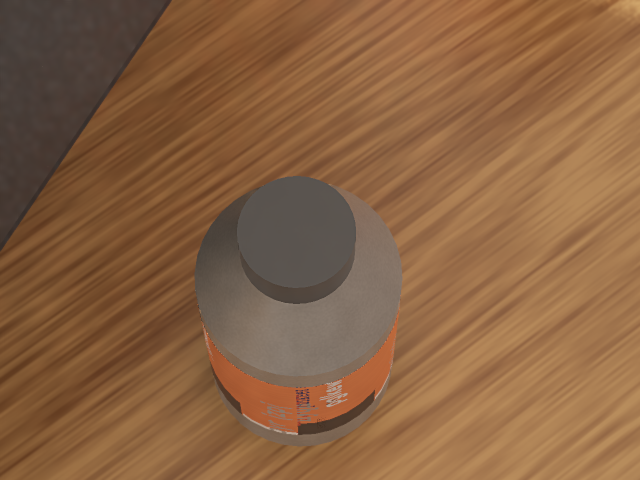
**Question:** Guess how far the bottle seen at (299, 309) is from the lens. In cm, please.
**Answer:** Approx. 47.0 cm.

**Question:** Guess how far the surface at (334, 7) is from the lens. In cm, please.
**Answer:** Approx. 60.9 cm.

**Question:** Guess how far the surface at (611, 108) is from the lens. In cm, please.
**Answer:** Approx. 59.6 cm.

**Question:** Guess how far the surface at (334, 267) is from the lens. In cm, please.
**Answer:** Approx. 45.7 cm.

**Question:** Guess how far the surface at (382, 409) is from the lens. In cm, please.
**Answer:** Approx. 56.2 cm.

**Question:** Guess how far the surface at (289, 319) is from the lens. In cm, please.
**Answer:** Approx. 47.2 cm.

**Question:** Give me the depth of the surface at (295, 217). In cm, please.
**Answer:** Approx. 46.2 cm.

